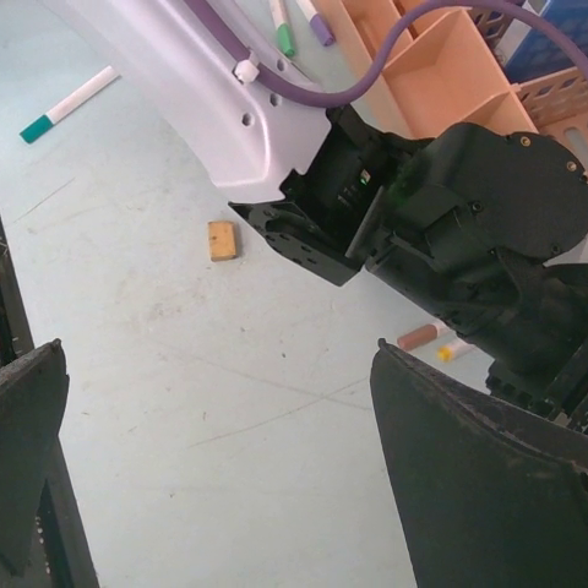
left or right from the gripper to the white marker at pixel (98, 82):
left
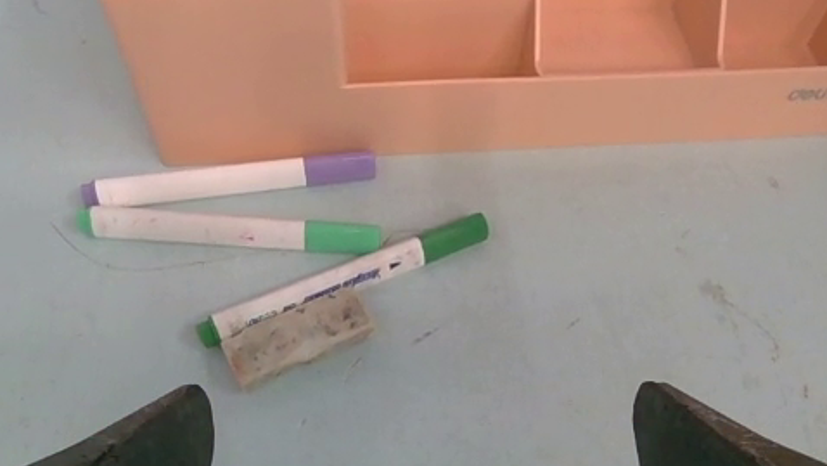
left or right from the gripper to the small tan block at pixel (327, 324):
left
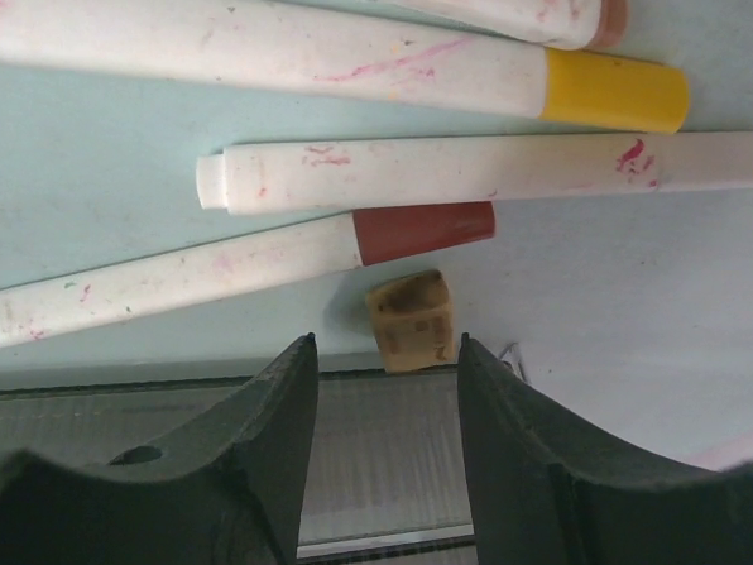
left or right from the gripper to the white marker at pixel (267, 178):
left
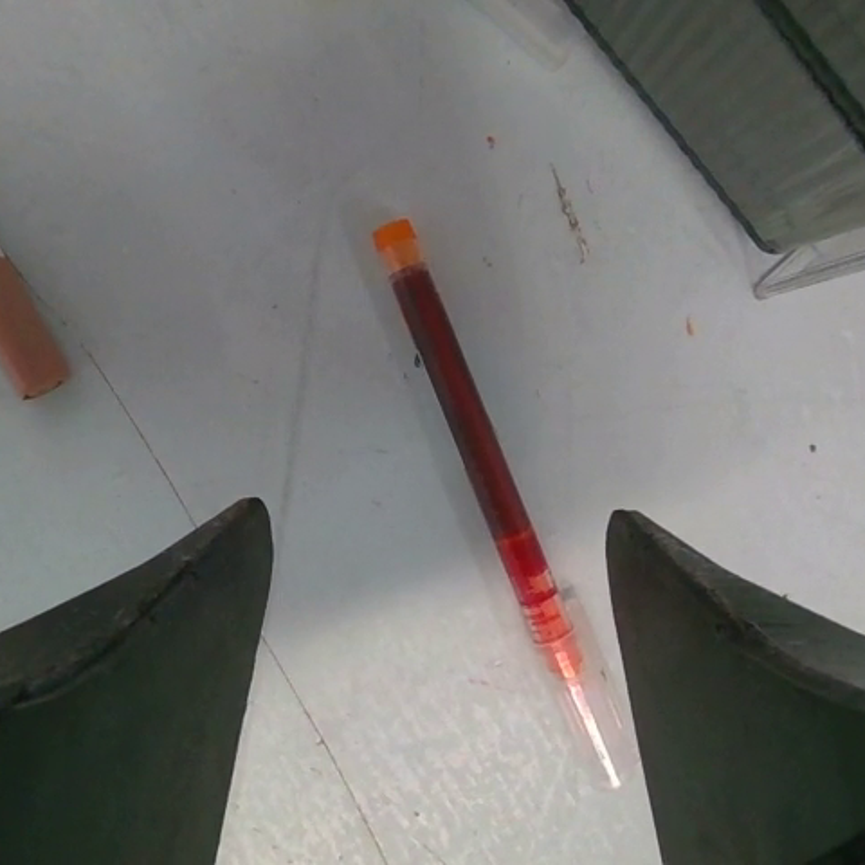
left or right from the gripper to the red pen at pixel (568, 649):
right
